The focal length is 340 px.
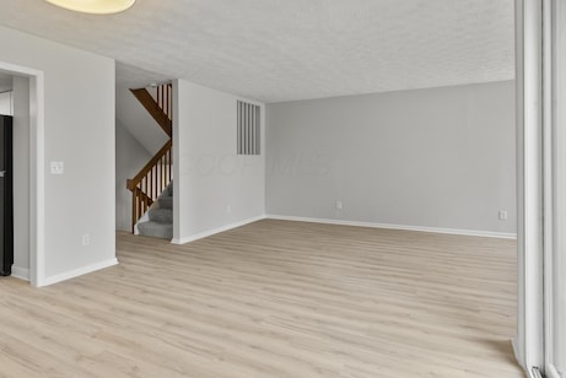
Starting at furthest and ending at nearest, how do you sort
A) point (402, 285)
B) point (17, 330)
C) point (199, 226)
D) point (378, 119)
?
point (378, 119), point (199, 226), point (402, 285), point (17, 330)

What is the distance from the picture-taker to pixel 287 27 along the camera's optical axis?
118 inches

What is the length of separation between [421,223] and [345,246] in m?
1.95

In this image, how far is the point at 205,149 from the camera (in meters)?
5.43

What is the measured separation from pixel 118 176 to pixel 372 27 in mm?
5774

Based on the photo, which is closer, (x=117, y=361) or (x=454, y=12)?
(x=117, y=361)

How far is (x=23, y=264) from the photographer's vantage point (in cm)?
335

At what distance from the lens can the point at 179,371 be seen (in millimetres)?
1958

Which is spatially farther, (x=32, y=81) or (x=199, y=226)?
(x=199, y=226)

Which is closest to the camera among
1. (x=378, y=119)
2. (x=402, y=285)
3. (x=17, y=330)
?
(x=17, y=330)

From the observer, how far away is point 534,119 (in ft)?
6.38

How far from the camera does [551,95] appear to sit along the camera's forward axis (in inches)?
73.2

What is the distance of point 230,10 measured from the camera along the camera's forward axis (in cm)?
258

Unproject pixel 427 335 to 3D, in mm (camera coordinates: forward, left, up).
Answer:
(2503, -964, -981)

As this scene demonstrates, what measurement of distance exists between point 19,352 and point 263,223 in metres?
4.82

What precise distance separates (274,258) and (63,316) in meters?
2.40

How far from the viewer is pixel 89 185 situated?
3579 mm

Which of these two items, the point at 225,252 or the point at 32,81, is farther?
the point at 225,252

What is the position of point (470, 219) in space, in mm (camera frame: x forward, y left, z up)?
(5986, -3045, -466)

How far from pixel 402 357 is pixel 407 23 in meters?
2.64

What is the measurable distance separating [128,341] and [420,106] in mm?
5676

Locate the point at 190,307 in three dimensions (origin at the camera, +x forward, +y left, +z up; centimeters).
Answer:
(282, 77, -96)

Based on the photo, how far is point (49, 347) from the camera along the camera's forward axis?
2121 millimetres
